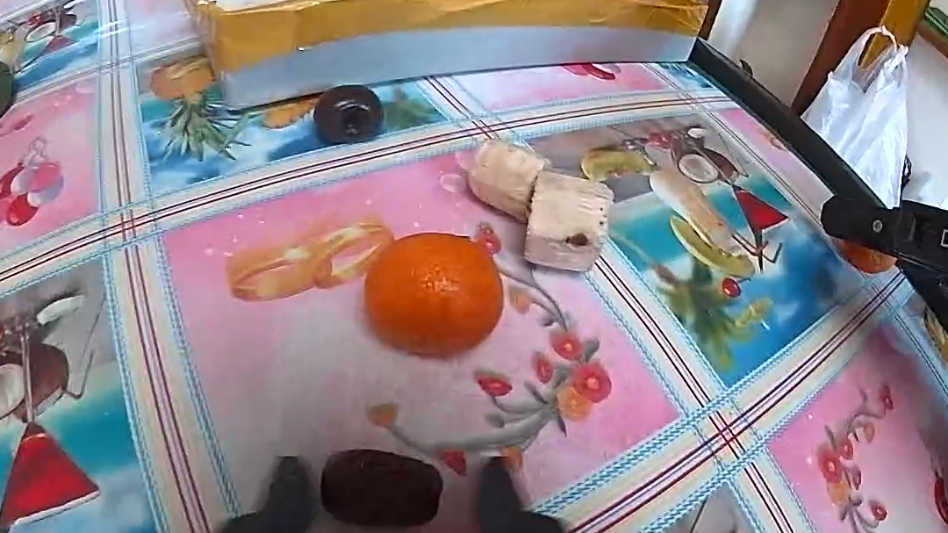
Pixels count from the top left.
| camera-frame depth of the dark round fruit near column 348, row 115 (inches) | 7.6 |
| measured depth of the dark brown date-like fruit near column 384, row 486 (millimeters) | 113 |
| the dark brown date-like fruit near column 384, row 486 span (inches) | 1.1 |
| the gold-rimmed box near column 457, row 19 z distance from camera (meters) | 0.206 |
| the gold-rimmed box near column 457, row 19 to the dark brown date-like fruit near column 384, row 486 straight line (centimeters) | 19.4 |
